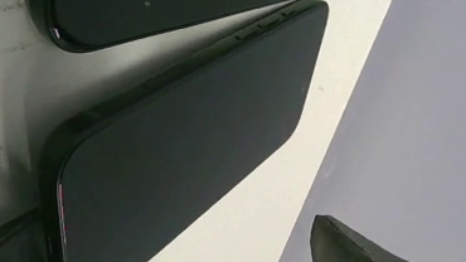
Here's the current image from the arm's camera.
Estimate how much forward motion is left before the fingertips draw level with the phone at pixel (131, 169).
10 millimeters
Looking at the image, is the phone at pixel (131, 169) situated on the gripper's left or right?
left
